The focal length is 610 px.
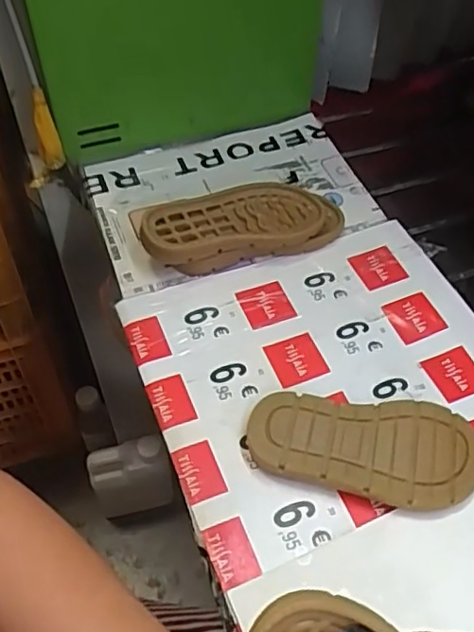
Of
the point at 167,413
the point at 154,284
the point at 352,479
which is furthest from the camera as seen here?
the point at 154,284

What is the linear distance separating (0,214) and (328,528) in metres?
0.616

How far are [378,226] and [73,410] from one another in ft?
2.546

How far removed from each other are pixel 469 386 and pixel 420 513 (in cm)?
11.2

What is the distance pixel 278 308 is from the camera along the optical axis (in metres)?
0.491

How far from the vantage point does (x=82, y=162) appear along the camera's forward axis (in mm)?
617

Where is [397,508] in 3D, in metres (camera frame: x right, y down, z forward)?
(0.101, 0.121, 0.384)

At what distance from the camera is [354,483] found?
381mm

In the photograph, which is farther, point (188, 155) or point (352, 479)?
point (188, 155)

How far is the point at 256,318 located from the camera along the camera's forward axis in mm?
484

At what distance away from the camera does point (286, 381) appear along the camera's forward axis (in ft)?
1.479

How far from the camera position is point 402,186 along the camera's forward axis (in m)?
0.645

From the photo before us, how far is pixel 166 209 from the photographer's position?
0.506 m

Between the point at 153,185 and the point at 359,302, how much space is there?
227 mm

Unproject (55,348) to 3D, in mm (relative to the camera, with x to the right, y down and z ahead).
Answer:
(-299, 54, 1014)

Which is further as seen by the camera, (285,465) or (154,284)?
(154,284)

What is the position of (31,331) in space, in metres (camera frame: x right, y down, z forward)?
(-0.318, 0.024, 0.955)

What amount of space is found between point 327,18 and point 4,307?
58.9cm

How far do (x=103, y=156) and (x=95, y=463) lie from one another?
60.2 cm

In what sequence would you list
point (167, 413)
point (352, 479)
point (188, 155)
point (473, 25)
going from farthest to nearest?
point (473, 25), point (188, 155), point (167, 413), point (352, 479)

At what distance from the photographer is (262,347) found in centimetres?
46.8

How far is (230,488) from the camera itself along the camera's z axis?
1.302ft

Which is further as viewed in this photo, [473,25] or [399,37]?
[473,25]
